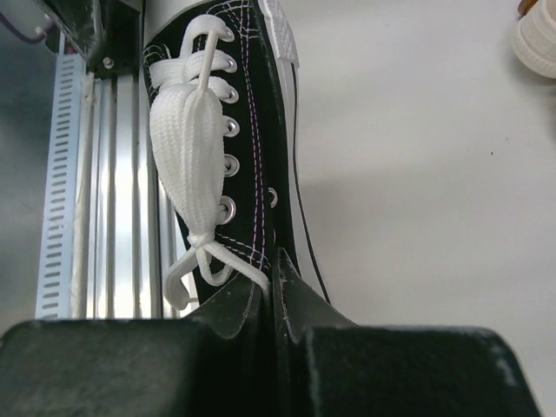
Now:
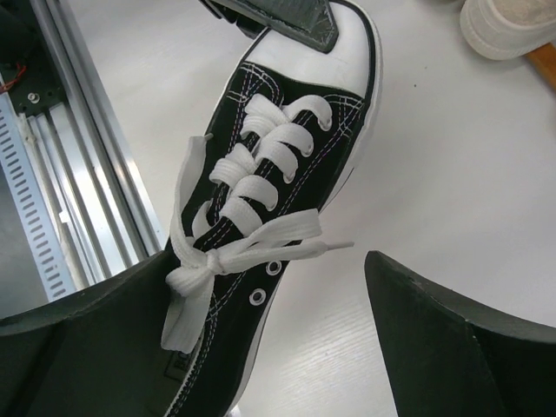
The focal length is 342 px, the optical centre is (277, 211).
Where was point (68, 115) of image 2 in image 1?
[133, 90]
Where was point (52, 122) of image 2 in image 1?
[116, 90]
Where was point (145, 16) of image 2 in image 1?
hidden
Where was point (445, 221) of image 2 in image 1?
[498, 305]
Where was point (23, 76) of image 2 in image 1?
[108, 42]
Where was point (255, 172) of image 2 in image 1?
moved
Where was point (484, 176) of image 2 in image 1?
[553, 268]
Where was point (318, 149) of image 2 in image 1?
moved
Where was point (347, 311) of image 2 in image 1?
hidden
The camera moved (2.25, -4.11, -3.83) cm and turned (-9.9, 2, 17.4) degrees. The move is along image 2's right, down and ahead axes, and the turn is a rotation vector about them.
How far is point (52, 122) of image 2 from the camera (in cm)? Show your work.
In image 1: (116, 90)
Lens distortion: small
With the camera's turn undone = (116, 90) rotated by (9.9, -2, -17.4) degrees = (49, 79)
Parallax in y = 79 - 122 = -43 px
Pixels from centre = 79 - 211 = -132 px
Depth = (focal length * move down - pixels from centre * move ahead) / parallax = (342 * (-4.11) - (-132) * (-3.83)) / (-43) = (-1405.62 - 505.56) / (-43) = -1911.18 / (-43) = 44.4 cm
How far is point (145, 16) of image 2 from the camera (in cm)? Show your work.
In image 1: hidden, so can't triangulate
Estimated depth ≈ 43.8 cm
